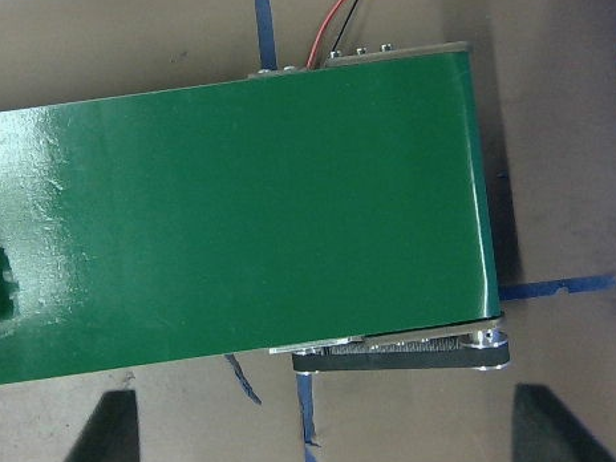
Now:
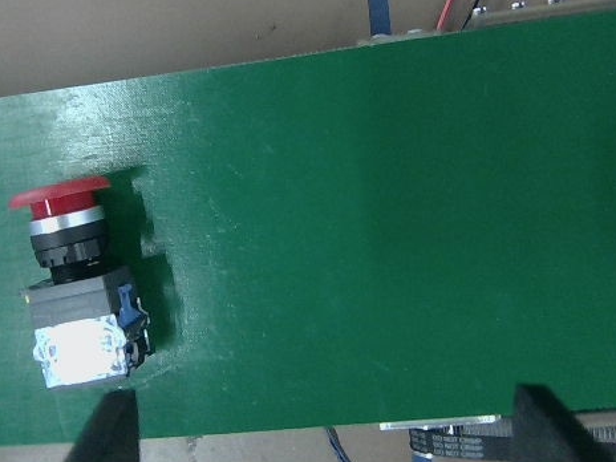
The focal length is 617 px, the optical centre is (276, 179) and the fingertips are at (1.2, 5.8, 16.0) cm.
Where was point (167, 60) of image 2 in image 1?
[93, 81]
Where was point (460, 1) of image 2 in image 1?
[326, 37]
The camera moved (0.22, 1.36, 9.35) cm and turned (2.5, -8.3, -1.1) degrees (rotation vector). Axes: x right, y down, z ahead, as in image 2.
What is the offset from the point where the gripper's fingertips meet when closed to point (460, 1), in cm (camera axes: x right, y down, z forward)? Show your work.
Match in image 1: (326, 37)
Lens distortion: small
With the camera's turn undone = (326, 37) rotated by (-2.5, 8.3, 1.1) degrees = (419, 64)
Disparity in y = 64 - 1 = 63 px
Pixels from centre = 64 - 179 = -115 px
Depth = (focal length * move down - pixels from centre * move ahead) / disparity = (617 * 1.36 - (-115) * 9.35) / 63 = (839.12 - (-1075.25)) / 63 = 1914.37 / 63 = 30.4 cm
Right of the camera = (x - centre x) * depth / focal length = (460 - 276) * 30.4 / 617 = 9.1 cm
Down from the camera = (y - centre y) * depth / focal length = (1 - 179) * 30.4 / 617 = -8.8 cm
From the fingertips = (right, down, depth) - fingertips = (9.1, -8.8, 30.4) - (1.2, 5.8, 16.0) = (7.9, -14.6, 14.4) cm
Between the fingers? no
